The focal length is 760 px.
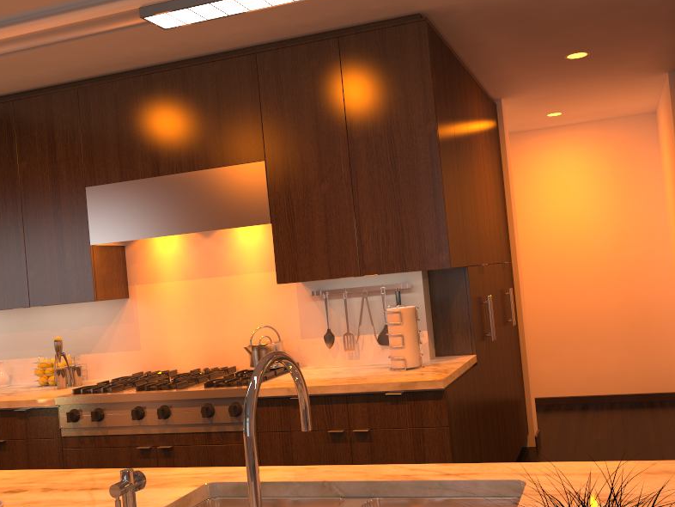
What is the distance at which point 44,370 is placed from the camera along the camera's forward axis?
4430 millimetres

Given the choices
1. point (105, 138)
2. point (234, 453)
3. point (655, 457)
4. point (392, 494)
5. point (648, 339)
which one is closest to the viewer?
point (392, 494)

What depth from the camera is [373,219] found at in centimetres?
364

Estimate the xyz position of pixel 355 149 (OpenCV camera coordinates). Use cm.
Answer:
(9, -50, 367)

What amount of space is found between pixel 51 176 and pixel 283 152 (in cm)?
140

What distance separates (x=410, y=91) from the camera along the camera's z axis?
358 centimetres

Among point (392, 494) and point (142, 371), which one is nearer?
point (392, 494)

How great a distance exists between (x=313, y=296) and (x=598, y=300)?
380 cm

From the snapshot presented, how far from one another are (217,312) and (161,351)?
430mm

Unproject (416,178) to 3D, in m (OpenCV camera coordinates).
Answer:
(0.37, -0.35, 3.57)

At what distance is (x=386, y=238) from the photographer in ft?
11.9

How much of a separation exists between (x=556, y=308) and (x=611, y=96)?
6.88 ft

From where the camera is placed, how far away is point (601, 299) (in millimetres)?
6901

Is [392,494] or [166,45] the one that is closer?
[392,494]

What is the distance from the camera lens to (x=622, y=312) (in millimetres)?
6839

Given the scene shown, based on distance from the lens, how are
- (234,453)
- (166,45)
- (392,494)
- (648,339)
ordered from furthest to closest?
(648,339) > (166,45) > (234,453) > (392,494)

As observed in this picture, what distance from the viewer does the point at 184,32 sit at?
11.9ft

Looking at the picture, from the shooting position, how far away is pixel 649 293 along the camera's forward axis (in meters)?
6.75

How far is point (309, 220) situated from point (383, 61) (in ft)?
2.77

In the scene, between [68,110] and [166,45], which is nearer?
[166,45]

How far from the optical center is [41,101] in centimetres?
431

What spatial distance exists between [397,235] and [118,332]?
6.16 ft

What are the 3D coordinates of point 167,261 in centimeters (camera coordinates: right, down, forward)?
(-97, 5, 439)
